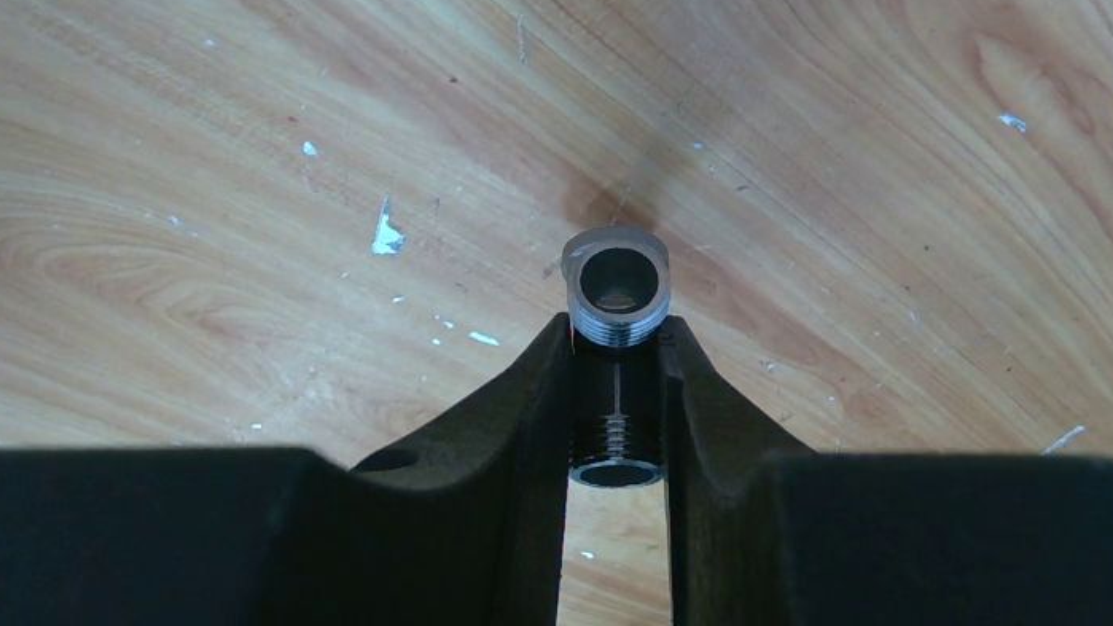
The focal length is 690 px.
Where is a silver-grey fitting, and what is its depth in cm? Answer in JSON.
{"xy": [615, 258], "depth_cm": 14.5}
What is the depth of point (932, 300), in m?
0.206
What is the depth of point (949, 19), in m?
0.153
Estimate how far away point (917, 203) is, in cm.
18.3
